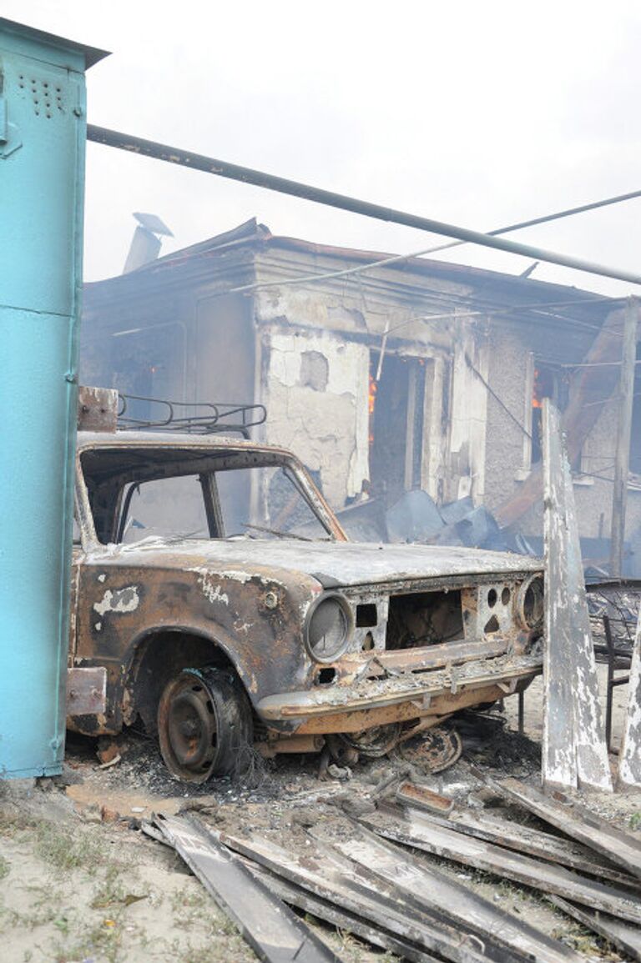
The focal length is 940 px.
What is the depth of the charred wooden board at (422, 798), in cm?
369.1
